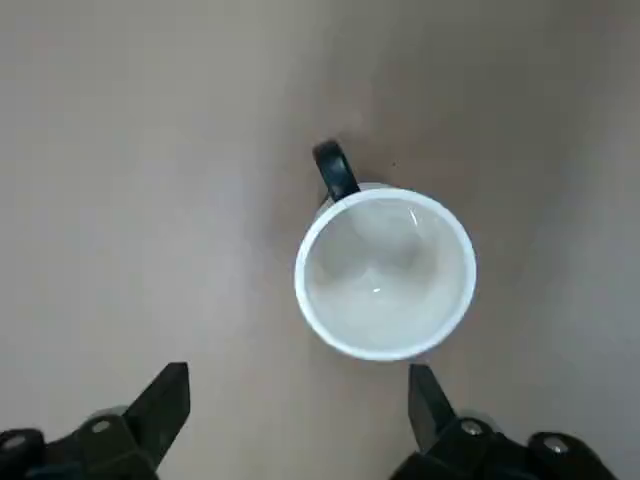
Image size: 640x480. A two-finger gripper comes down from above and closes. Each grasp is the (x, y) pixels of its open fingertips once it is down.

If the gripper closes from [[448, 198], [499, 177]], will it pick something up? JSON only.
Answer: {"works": false, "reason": "finger_hits_object"}

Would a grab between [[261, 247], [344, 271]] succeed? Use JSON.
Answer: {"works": true}

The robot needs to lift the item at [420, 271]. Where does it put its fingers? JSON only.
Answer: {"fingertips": [[422, 246], [469, 223]]}

